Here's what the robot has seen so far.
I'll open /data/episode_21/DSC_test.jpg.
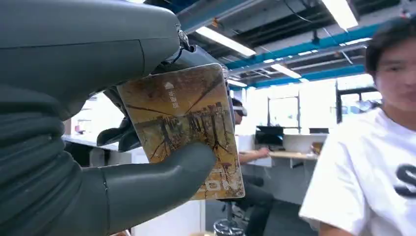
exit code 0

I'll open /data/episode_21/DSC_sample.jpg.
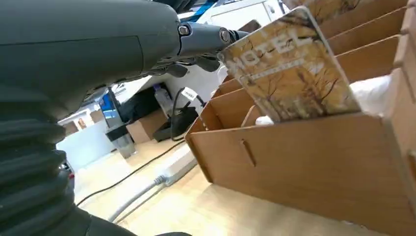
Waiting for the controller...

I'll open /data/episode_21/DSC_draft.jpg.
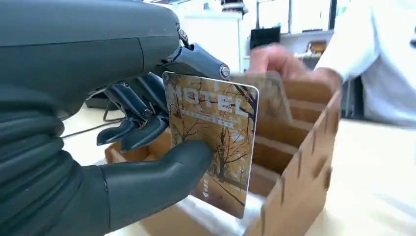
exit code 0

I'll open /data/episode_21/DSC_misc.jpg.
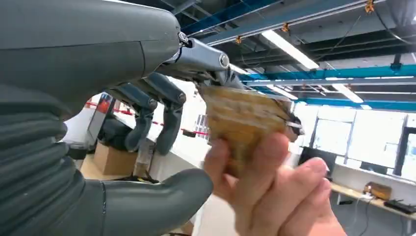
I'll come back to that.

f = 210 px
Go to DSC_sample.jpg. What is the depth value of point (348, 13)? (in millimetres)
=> 153 millimetres
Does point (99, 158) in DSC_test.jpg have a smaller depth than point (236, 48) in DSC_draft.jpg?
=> no
